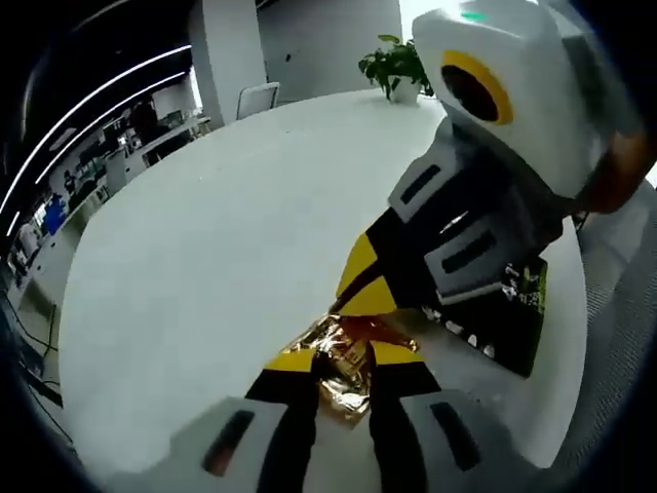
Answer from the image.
> Please report the distance between the lens and the white round table seen at x=204, y=257.
1) 0.20 meters 2) 0.27 meters
1
> Please report the distance between the lens and the surface at x=177, y=279.
1) 0.72 meters 2) 0.36 meters 3) 0.18 meters
3
> Please report the distance between the lens and the potted plant seen at x=395, y=64.
1) 0.32 meters 2) 1.15 meters 3) 0.17 meters 4) 0.60 meters
4
> Please report the distance between the lens and the crumpled gold foil packet seen at x=344, y=372.
1) 0.17 meters 2) 0.11 meters
2
> Please report the distance between the lens and the surface at x=393, y=137.
1) 1.13 meters 2) 0.66 meters 3) 0.39 meters
3
> Please report the distance between the lens and the surface at x=198, y=248.
1) 0.21 meters 2) 0.35 meters
1
> Say the depth of the surface at x=494, y=259.
1) 0.27 meters 2) 0.17 meters 3) 0.07 meters 4) 0.11 meters
3
> Who's farther from the camera here, the surface at x=210, y=200 or the surface at x=206, y=349?
1) the surface at x=210, y=200 2) the surface at x=206, y=349
1
